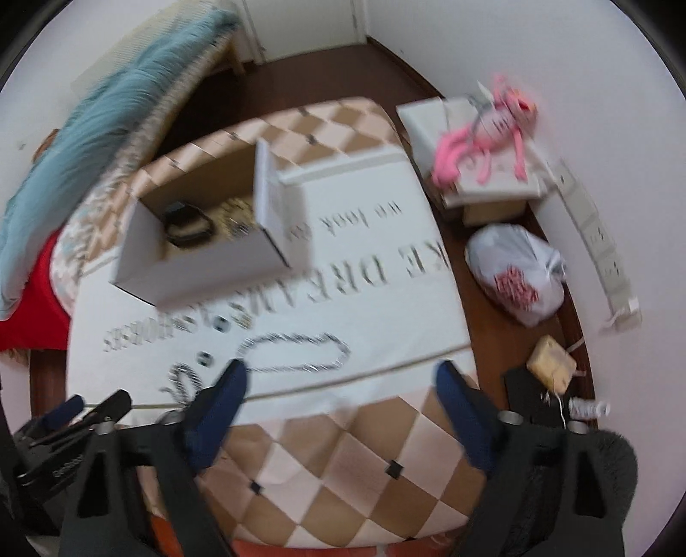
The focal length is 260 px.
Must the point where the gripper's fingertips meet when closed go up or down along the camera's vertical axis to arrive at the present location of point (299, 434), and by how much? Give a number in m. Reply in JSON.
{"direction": "down", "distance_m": 0.080}

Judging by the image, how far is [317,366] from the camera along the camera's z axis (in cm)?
21.1

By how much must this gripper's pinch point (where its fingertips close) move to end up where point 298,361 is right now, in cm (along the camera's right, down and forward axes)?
(-3.6, 2.2, 8.5)

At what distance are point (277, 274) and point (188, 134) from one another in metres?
1.57

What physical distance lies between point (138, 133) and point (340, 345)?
80.8cm

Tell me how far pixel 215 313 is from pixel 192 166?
6.34 inches

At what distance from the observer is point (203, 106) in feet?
4.34

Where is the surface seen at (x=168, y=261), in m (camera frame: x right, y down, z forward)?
(-0.143, -0.025, 0.186)

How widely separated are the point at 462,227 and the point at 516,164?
0.864 feet

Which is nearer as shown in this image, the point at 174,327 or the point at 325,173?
the point at 174,327

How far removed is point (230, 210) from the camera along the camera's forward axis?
0.923 feet

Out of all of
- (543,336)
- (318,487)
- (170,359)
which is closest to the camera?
(318,487)

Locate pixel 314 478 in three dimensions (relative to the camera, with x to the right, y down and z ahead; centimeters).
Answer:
(-2.1, 15.3, 17.6)

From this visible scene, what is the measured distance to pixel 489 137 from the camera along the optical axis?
55.2cm

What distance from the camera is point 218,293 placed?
0.25m

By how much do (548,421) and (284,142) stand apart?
0.86 meters

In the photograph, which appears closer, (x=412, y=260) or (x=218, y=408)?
(x=218, y=408)

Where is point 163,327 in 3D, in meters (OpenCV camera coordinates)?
(-0.195, 0.039, 0.243)

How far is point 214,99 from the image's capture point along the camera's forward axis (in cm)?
134.5

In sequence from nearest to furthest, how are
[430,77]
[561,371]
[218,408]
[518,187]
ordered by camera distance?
[218,408] < [561,371] < [518,187] < [430,77]

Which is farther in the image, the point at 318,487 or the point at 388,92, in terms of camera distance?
the point at 388,92

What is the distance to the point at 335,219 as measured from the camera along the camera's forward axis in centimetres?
26.1

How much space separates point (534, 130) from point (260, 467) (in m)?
0.90

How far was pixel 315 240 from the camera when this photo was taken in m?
0.25

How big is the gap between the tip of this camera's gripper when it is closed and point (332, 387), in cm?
8.5

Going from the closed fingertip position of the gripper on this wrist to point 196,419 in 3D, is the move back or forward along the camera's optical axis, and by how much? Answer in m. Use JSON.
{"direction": "back", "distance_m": 0.061}

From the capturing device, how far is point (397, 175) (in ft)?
0.90
